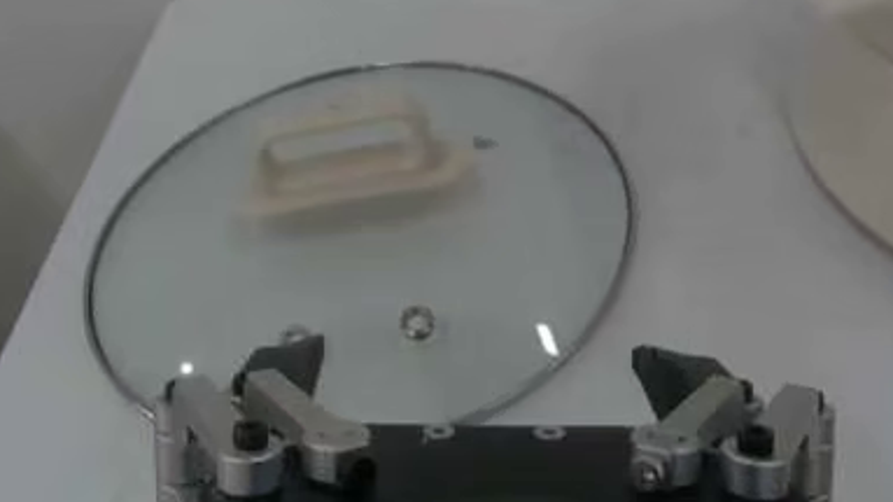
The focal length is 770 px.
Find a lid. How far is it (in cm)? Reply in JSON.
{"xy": [392, 211], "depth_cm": 39.5}
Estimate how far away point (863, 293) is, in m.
0.33
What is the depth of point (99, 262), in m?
0.40
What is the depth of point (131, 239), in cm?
40.8
